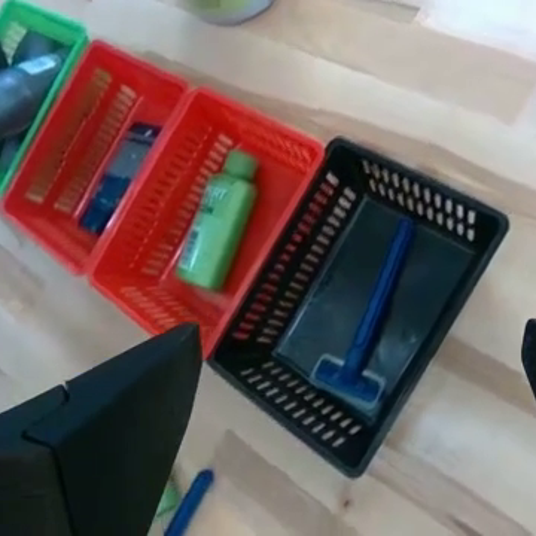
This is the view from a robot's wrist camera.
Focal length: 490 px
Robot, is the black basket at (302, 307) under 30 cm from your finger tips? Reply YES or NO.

YES.

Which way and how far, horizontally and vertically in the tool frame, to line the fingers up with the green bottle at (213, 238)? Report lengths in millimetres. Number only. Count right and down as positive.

[-89, 43]

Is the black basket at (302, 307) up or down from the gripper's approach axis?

down

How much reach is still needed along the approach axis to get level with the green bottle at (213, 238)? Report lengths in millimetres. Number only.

222

